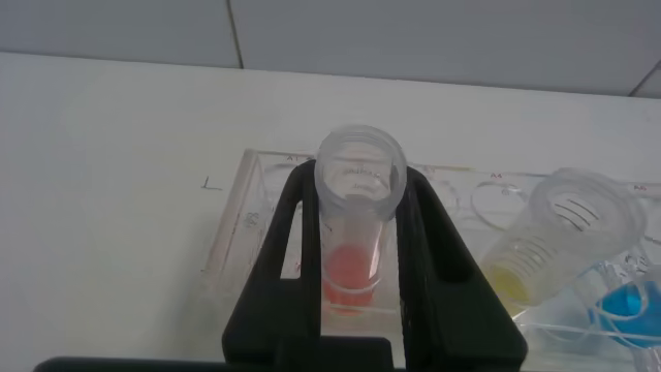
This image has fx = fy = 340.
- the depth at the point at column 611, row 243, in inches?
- Around 4.1 in.
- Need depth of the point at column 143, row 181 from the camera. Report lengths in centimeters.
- Approximately 26.3 cm.
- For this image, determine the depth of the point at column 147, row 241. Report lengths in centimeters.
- The camera is 23.2 cm from the point at column 147, row 241.
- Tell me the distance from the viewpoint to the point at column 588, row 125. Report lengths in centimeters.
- Roughly 30.6 cm from the viewpoint.
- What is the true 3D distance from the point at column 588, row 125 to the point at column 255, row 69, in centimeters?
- Around 32.6 cm, point to point.
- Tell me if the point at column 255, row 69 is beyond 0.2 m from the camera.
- yes
